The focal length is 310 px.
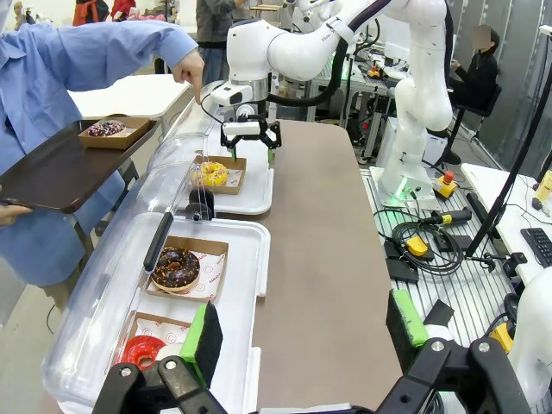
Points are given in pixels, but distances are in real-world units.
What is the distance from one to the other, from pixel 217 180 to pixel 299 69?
0.330 metres

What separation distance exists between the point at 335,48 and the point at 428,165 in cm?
213.7

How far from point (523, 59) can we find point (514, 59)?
15.4 cm

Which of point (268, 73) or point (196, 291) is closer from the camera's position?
point (196, 291)

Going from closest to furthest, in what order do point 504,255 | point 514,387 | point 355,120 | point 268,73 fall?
1. point 514,387
2. point 268,73
3. point 504,255
4. point 355,120

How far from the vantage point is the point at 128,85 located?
1356 mm

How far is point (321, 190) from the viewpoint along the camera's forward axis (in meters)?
0.804

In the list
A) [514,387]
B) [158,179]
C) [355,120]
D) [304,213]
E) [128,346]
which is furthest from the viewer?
[355,120]

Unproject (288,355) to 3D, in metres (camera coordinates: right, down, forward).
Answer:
(0.020, 0.230, 0.463)

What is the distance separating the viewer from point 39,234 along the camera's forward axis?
0.501m

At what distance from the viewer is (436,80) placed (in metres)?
0.744

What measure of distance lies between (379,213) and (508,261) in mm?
465

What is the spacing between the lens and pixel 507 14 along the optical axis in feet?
7.974

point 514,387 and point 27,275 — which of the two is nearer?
point 514,387

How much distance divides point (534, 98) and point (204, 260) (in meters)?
3.703

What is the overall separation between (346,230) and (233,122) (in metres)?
0.342

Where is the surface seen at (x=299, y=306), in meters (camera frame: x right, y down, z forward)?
(0.042, 0.168, 0.537)

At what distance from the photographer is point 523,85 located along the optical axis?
250.4cm

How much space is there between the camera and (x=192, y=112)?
2.221ft

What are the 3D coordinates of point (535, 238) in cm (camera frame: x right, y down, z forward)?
(89.8, 9.3, 81.5)

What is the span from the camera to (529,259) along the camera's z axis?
2.509 ft

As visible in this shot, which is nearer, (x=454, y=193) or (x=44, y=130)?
(x=44, y=130)

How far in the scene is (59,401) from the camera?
0.313 metres
